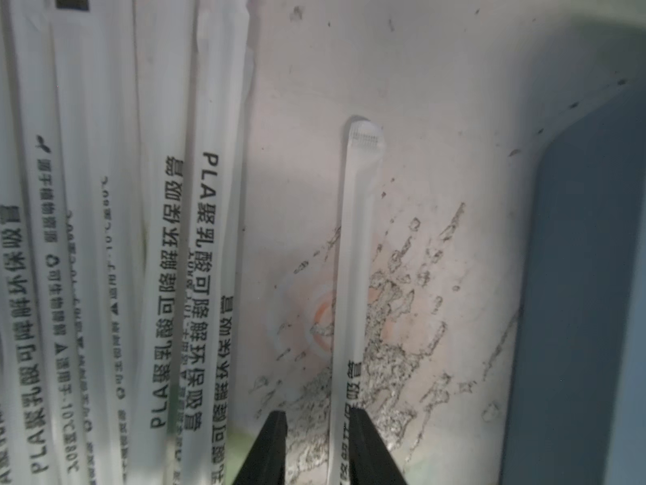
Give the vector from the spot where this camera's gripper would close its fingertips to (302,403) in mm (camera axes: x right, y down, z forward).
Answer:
(-6, 4, 13)

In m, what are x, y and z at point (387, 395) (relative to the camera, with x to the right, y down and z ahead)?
(0.026, 0.059, 0.109)

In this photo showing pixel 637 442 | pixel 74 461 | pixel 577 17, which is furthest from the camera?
pixel 577 17

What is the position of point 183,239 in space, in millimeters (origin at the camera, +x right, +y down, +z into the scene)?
(-52, -1, 101)

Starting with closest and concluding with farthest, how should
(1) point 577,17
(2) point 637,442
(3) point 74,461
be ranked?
(2) point 637,442
(3) point 74,461
(1) point 577,17

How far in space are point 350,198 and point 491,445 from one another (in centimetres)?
11.4

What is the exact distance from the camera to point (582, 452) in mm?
82

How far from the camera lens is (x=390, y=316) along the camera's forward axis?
109 mm

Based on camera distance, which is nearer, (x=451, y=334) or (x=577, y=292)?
(x=577, y=292)

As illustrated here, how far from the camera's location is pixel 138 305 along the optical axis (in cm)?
9.9

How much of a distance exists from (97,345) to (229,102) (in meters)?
0.10

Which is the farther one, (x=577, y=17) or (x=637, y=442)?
(x=577, y=17)

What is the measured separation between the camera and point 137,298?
3.89 inches

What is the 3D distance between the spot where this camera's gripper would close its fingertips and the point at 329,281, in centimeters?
4.4

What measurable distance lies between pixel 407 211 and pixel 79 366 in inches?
5.36

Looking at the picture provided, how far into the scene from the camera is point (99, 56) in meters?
0.10

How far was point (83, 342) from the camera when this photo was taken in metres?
0.10

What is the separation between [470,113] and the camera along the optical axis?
112 millimetres

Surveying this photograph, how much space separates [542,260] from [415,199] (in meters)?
0.05

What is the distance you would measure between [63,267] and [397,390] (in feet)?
0.44

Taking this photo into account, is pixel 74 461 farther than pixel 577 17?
No

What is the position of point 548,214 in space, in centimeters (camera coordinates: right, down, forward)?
(8.6, -1.0, 10.6)

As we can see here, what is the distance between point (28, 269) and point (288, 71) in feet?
0.38

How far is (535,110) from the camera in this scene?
11.4 centimetres

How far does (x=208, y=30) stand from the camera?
101mm

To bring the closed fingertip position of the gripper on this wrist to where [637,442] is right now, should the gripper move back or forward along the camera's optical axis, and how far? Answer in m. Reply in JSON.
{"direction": "back", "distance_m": 0.018}

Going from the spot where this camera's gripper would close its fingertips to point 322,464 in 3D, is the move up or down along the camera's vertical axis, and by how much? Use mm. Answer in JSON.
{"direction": "down", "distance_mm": 28}
